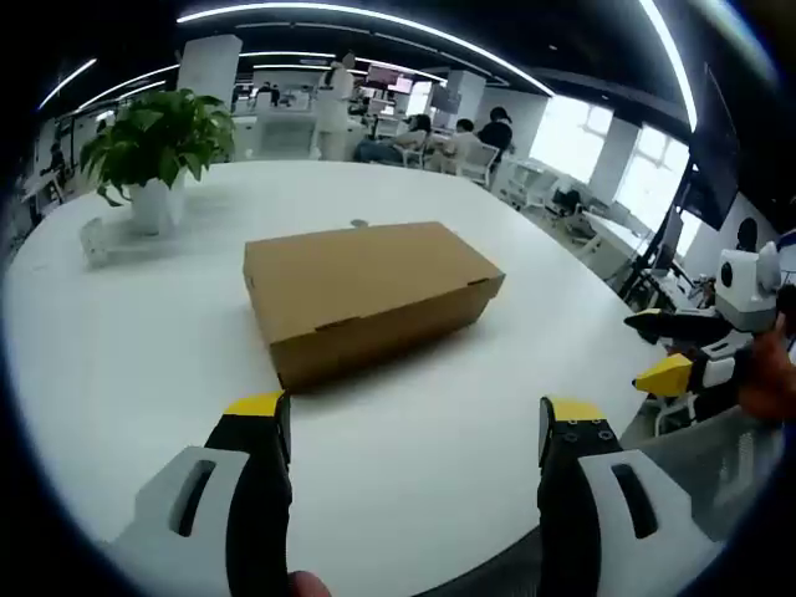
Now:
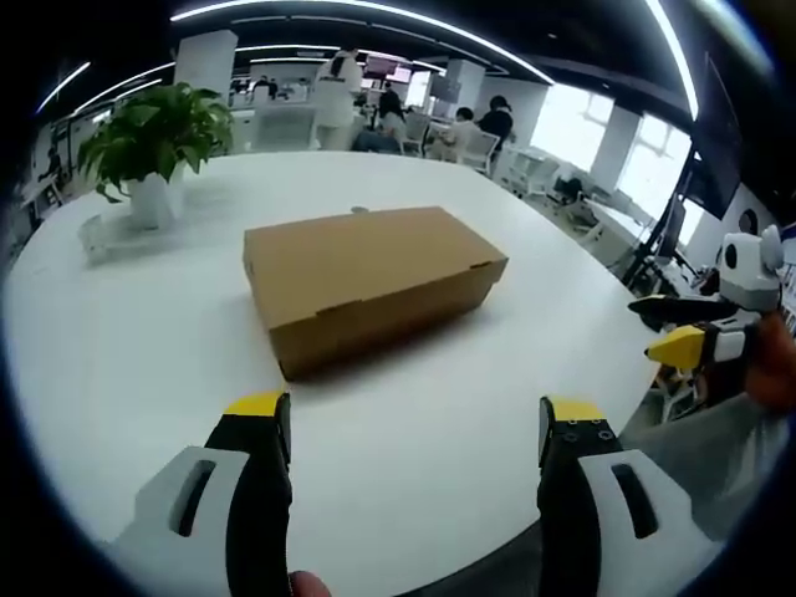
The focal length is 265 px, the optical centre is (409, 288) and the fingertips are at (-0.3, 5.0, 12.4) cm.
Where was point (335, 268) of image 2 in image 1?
[335, 283]
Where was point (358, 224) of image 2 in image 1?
[358, 238]
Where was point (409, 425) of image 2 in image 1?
[408, 437]
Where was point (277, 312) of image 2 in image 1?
[278, 326]
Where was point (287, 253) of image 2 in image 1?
[288, 266]
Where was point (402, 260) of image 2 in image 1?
[401, 276]
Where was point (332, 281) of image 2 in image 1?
[332, 297]
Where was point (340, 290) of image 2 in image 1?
[339, 305]
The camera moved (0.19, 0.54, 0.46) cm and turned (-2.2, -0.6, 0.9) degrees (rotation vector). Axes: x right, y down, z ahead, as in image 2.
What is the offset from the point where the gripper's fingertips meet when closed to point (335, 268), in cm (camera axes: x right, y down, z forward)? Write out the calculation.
Match in image 1: (335, 283)
Lens distortion: small
Corrected for the turn = (335, 283) rotated by (2.2, 0.6, -0.9) degrees = (338, 274)
Disparity in y = 274 - 268 = 6 px, too small to triangulate
Depth by eye ≈ 24.3 cm
Right of the camera ≈ -7.1 cm
Down from the camera ≈ -2.0 cm
From the fingertips = (right, down, depth) - fingertips = (-7.1, -2.0, 24.3) - (-0.3, 5.0, 12.4) = (-6.8, -7.0, 11.9) cm
Between the fingers? no
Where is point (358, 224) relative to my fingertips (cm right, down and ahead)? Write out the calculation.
Match in image 1: (358, 238)
Lens distortion: small
Corrected for the turn = (358, 238) rotated by (2.2, 0.6, -0.9) degrees = (360, 228)
Disparity in y = 228 - 224 = 4 px, too small to triangulate
Depth by eye ≈ 31.5 cm
Right of the camera ≈ -6.3 cm
Down from the camera ≈ -7.9 cm
From the fingertips = (right, down, depth) - fingertips = (-6.3, -7.9, 31.5) - (-0.3, 5.0, 12.4) = (-6.0, -12.9, 19.1) cm
Between the fingers? no
